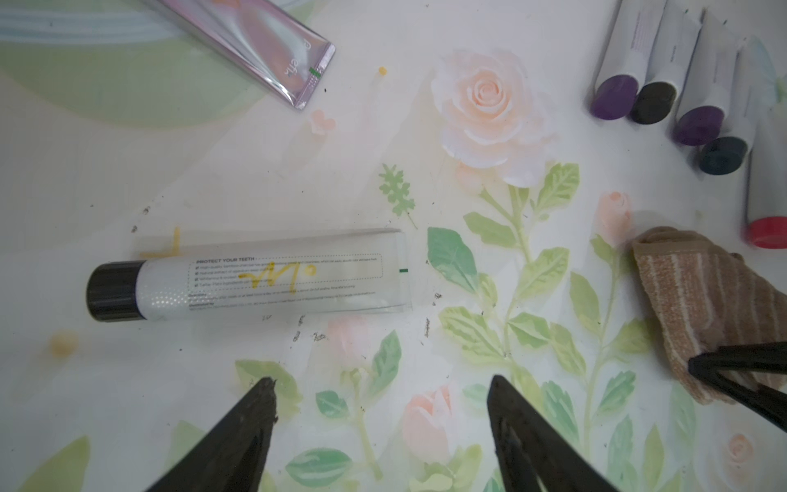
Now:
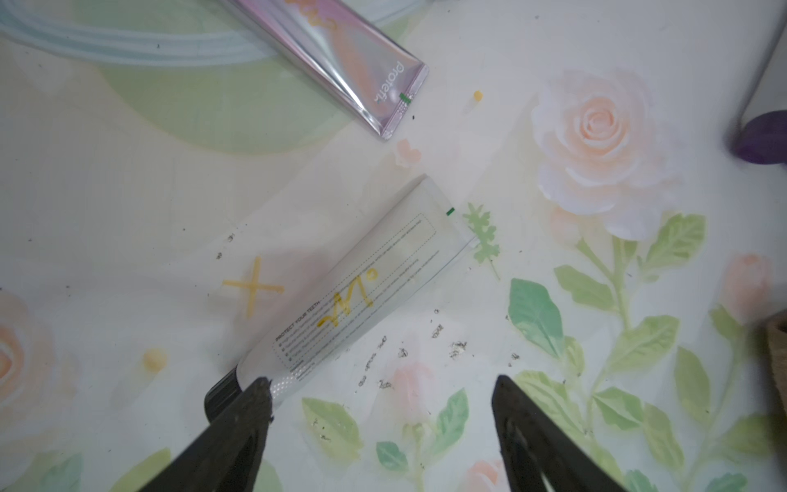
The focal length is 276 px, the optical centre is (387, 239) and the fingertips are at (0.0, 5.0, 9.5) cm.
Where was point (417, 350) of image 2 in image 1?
[347, 300]
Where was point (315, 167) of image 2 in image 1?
[231, 138]
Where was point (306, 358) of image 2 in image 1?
[233, 316]
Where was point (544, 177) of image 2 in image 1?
[447, 138]
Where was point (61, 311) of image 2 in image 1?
out of view
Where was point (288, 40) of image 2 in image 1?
[197, 21]
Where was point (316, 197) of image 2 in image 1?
[234, 166]
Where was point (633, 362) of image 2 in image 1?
[537, 289]
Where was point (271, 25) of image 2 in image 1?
[180, 6]
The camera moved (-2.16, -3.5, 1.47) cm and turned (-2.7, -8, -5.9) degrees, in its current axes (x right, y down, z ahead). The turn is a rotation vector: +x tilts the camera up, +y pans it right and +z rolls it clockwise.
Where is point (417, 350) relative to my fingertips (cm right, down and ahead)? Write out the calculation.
Same point in image 1: (347, 300)
Lens distortion: small
Corrected for the turn = (347, 300) rotated by (2.7, 8, 5.9) degrees = (381, 283)
Disparity in y = 283 - 350 = -67 px
Pixels from centre = 283 - 239 = 44 px
Depth = (focal length * move down - pixels from centre * move ahead) / disparity = (276 * (-3.5) - 44 * 1.47) / (-67) = (-966 - 64.68) / (-67) = -1030.68 / (-67) = 15.4 cm
Right of the camera ≈ 1.7 cm
Down from the camera ≈ 5.8 cm
Offset = (right, down, depth) - fingertips = (1.7, 5.8, 15.4) - (0.0, 5.0, 9.5) = (1.7, 0.8, 5.9) cm
Between the fingers? no
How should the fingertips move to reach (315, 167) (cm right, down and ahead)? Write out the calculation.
Same point in image 1: (231, 138)
Lens distortion: small
Corrected for the turn = (231, 138) rotated by (2.7, 8, 5.9) degrees = (287, 117)
Disparity in y = 117 - 167 = -50 px
Pixels from centre = 117 - 239 = -122 px
Depth = (focal length * move down - pixels from centre * move ahead) / disparity = (276 * (-3.5) - (-122) * 1.47) / (-50) = (-966 - (-179.34)) / (-50) = -786.66 / (-50) = 15.7 cm
Right of the camera ≈ -4.1 cm
Down from the camera ≈ -3.8 cm
Offset = (right, down, depth) - fingertips = (-4.1, -3.8, 15.7) - (0.0, 5.0, 9.5) = (-4.1, -8.8, 6.2) cm
Between the fingers? no
